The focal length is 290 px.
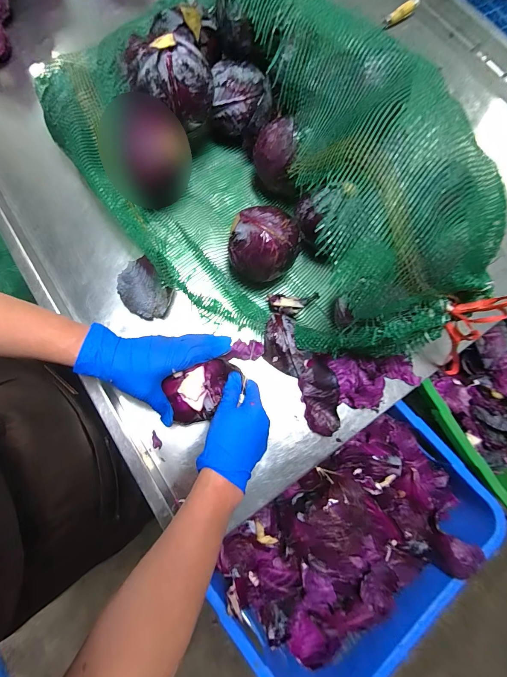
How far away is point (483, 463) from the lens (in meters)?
0.725

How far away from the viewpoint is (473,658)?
1.221 metres

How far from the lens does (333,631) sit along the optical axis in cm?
68.6

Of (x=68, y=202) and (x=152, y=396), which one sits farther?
(x=68, y=202)

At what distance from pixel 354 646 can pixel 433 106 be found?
39.77 inches

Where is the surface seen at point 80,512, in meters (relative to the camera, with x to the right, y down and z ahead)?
(-0.203, 0.195, 0.329)

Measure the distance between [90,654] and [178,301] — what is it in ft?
1.480

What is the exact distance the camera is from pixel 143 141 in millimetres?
396

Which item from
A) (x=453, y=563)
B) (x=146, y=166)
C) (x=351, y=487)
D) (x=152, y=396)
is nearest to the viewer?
(x=152, y=396)

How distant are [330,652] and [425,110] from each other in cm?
103.2

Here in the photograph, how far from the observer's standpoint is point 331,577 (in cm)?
66.0

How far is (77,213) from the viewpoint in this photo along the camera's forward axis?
49.4cm

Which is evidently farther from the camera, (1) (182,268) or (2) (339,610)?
(2) (339,610)

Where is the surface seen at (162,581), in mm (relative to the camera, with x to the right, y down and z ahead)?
(-85, 212, 269)

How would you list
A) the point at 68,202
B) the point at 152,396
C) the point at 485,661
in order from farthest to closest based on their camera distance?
the point at 485,661
the point at 68,202
the point at 152,396

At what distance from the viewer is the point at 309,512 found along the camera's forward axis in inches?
23.13

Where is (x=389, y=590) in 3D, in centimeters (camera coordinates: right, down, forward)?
(27.3, 51.8, 68.7)

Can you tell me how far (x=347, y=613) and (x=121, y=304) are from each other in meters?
0.795

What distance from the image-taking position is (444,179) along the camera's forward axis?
17.36 inches

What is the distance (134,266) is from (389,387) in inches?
19.12

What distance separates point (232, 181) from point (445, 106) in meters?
0.334

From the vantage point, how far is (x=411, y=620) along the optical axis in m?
0.696

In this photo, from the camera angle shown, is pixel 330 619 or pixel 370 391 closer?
pixel 370 391
